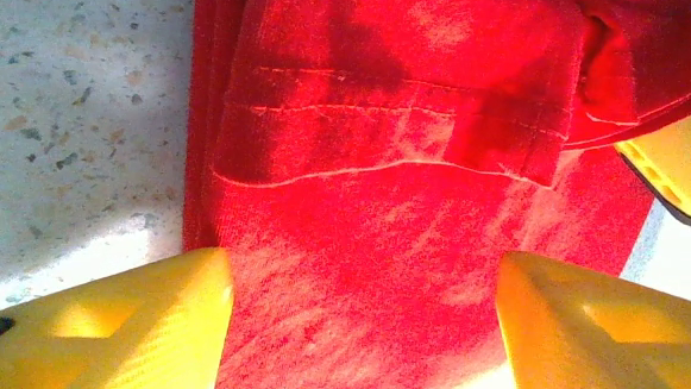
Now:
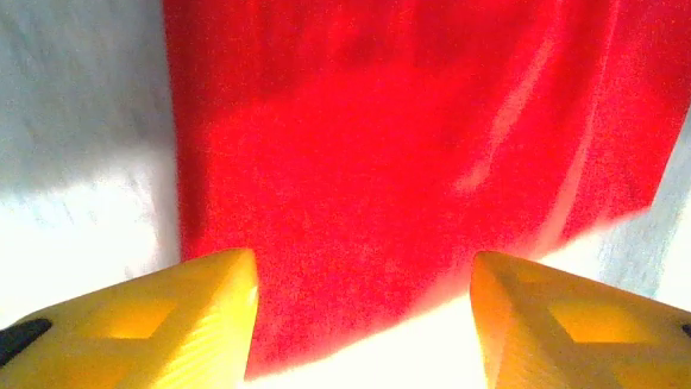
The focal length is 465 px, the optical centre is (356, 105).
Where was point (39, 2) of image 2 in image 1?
[59, 96]
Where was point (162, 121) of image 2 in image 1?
[170, 213]
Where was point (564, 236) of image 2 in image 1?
hidden
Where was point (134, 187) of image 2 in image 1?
hidden
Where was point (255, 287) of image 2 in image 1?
on the gripper
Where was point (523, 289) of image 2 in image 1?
on the gripper
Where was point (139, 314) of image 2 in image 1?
on the gripper
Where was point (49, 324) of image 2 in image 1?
on the gripper
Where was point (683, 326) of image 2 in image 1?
on the gripper
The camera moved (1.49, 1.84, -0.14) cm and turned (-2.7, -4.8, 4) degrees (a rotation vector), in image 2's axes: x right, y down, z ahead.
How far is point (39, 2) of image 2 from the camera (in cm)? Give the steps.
Same point in image 1: (59, 96)
Lens distortion: small
Without the rotation = (59, 96) rotated by (2.7, 4.8, -4) degrees = (110, 93)
Shift in y = 93 - 2 = 91 px
Pixels from centre = 93 - 105 = -12 px
Depth = (focal length · move down - pixels from centre · move ahead) / shift = (465 · 1.84 - (-12) · (-0.14)) / 91 = (855.6 - 1.68) / 91 = 853.92 / 91 = 9.4 cm
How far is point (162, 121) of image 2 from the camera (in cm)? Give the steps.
Same point in image 1: (170, 213)
Lens distortion: small
Without the rotation = (170, 213) rotated by (2.7, 4.8, -4) degrees = (222, 198)
Shift in y = 198 - 121 = 77 px
Pixels from centre = 198 - 105 = 93 px
Depth = (focal length · move down - pixels from centre · move ahead) / shift = (465 · 1.84 - 93 · (-0.14)) / 77 = (855.6 - (-13.02)) / 77 = 868.62 / 77 = 11.3 cm
